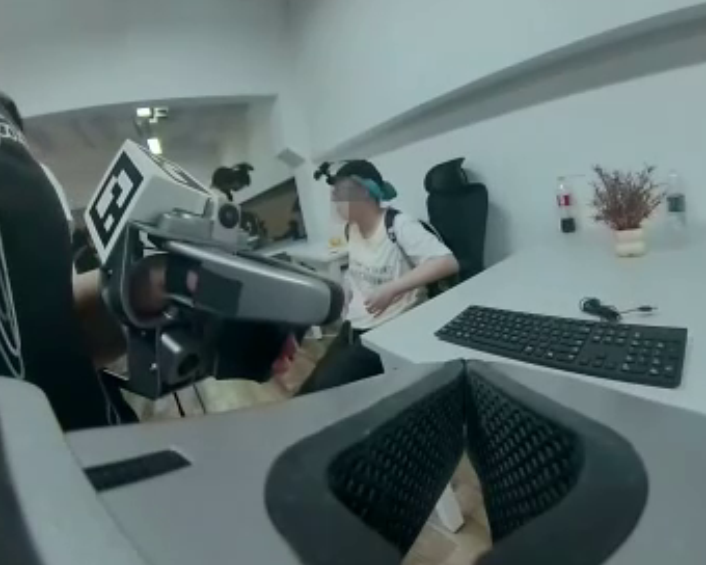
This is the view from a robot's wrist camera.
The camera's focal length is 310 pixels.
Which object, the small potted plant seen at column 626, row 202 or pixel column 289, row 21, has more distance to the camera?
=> Pixel column 289, row 21 is the farther one.
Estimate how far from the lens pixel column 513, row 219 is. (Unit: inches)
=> Its depth is about 51.2 in.
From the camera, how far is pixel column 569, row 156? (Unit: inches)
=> About 37.6 in from the camera.
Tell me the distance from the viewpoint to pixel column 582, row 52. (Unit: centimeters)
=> It's 73.1 cm away.
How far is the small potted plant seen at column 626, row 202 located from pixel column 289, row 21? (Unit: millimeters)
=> I get 3151 mm.
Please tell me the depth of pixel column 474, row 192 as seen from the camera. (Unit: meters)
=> The camera is 1.321 m from pixel column 474, row 192.
